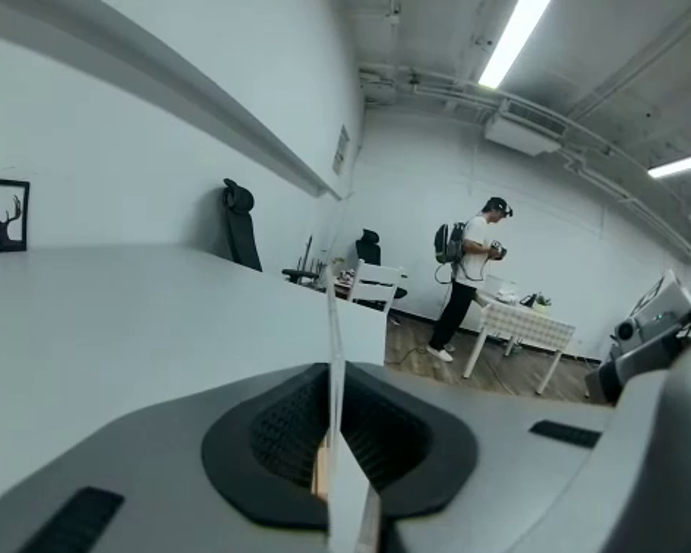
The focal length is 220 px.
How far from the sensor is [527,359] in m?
2.392

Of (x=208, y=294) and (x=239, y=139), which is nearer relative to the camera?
(x=208, y=294)

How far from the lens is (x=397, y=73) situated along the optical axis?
1.880 m

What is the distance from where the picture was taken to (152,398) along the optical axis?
0.187 metres

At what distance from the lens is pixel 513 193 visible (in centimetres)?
251.4

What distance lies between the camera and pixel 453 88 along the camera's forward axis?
1.965 metres

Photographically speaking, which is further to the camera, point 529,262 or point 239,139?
point 529,262

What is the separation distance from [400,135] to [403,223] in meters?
1.236

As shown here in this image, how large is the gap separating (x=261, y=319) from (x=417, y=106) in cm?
343.1

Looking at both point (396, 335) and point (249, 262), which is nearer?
point (249, 262)

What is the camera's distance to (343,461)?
0.190 metres

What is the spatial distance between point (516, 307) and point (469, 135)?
7.711 ft

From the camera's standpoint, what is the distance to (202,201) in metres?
0.928

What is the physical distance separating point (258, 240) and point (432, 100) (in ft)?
9.414

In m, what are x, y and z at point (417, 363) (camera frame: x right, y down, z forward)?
(0.647, 0.779, 1.878)

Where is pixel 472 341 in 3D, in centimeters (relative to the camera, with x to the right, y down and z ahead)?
(163.3, 85.2, 262.8)

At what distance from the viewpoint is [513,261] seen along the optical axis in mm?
2648

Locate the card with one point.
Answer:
(334, 331)
